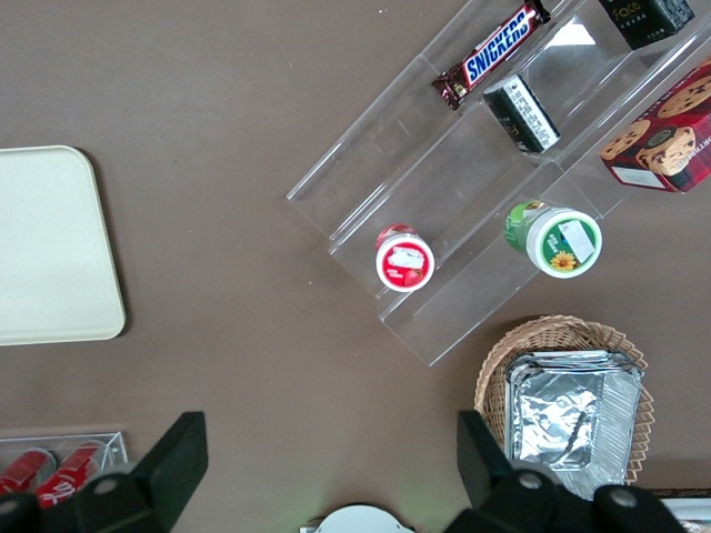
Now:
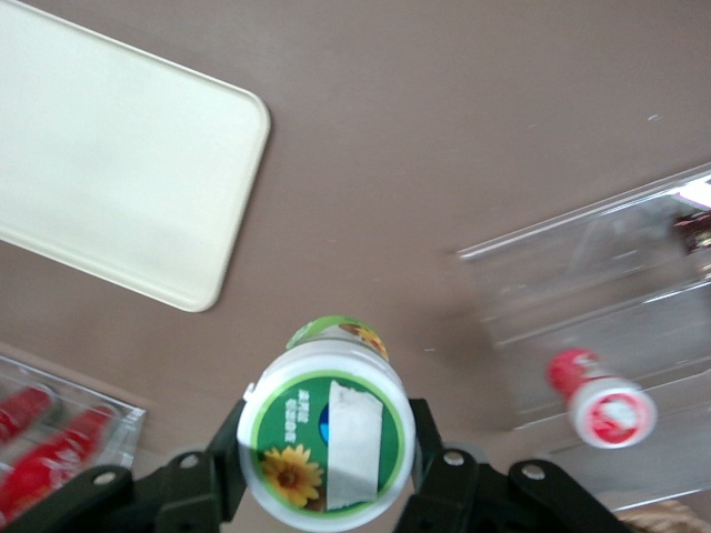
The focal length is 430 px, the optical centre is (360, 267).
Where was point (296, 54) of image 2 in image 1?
[81, 97]
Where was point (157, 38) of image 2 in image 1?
out of view
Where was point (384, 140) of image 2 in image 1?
[184, 132]
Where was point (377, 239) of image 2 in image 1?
[221, 213]
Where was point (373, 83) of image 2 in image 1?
[152, 91]
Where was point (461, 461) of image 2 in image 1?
on the gripper
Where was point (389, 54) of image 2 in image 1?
[151, 62]
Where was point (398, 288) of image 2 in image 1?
[258, 244]
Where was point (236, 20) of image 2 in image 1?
[20, 92]
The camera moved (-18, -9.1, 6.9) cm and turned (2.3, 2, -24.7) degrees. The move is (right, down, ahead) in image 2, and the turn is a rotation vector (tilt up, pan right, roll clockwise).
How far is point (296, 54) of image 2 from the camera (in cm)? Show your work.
In image 1: (81, 97)
Lens distortion: small
Corrected for the turn = (81, 97) rotated by (-2.3, -2, 24.7) degrees = (159, 10)
Disparity in x = 159 - 296 = -137 px
Pixels from centre = 159 - 360 = -201 px
Depth = (focal length × move right - pixels from centre × move ahead) / disparity = (430 × (-18) - (-201) × 6.9) / (-137) = (-7740 - (-1386.9)) / (-137) = -6353.1 / (-137) = 46.4 cm
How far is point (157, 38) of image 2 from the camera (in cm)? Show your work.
In image 1: out of view, so can't triangulate
Depth ≈ 46.4 cm
